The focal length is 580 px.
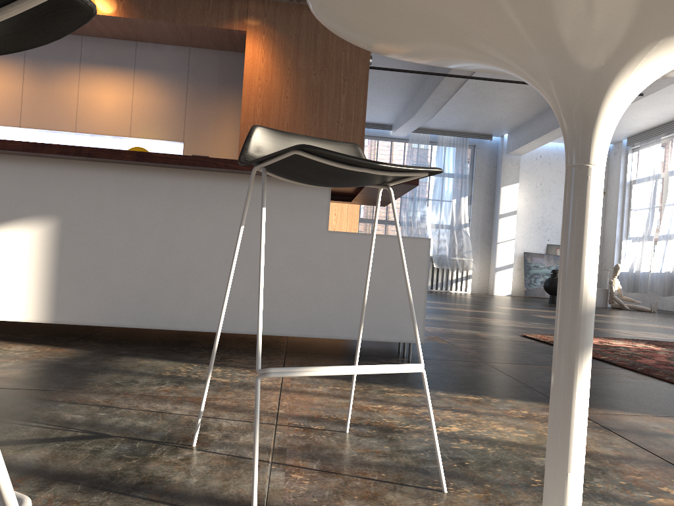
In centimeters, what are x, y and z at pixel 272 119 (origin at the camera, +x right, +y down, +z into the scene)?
(-77, -126, 503)

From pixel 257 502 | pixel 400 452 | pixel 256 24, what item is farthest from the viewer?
pixel 256 24

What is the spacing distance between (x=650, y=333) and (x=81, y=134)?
599cm

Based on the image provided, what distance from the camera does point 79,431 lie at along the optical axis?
5.07 feet

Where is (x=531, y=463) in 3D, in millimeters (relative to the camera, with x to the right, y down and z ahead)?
(449, 522, 1541)

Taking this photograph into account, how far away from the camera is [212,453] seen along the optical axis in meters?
1.45

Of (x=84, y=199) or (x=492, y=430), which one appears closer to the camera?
(x=492, y=430)

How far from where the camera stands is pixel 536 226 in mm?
14973

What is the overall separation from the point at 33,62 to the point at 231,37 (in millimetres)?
1858

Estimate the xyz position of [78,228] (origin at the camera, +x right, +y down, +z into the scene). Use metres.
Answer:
(-1.39, -0.18, 2.85)

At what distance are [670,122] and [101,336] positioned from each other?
12.5 m

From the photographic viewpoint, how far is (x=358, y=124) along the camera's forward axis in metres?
5.11

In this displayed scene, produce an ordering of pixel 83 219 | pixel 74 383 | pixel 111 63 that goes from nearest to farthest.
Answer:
pixel 74 383, pixel 83 219, pixel 111 63

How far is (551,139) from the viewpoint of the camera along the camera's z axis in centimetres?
1245

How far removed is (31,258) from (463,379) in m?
2.15

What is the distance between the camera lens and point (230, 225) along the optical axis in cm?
293

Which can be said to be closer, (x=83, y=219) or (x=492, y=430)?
(x=492, y=430)

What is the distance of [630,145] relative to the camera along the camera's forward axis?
13.9 meters

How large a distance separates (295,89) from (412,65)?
17.9 feet

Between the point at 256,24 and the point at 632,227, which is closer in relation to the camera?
the point at 256,24

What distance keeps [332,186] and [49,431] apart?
983 mm

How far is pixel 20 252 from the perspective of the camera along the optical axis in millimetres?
2824

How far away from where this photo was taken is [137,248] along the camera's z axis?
2.88m
